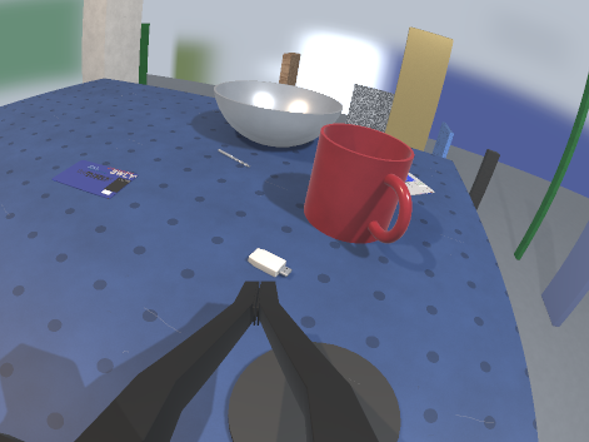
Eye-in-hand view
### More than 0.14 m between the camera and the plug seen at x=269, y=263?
Yes

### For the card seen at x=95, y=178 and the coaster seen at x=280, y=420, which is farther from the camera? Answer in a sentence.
The card is the farther one.

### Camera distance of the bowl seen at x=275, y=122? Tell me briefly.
Somewhere near 0.357 m.

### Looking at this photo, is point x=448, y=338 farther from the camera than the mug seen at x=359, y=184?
No

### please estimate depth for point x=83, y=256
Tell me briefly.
Roughly 0.192 m from the viewpoint.

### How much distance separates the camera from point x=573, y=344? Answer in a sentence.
The camera is 1.298 m from point x=573, y=344.

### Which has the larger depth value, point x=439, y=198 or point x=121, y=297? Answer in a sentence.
It's point x=439, y=198.

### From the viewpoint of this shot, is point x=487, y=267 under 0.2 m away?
No

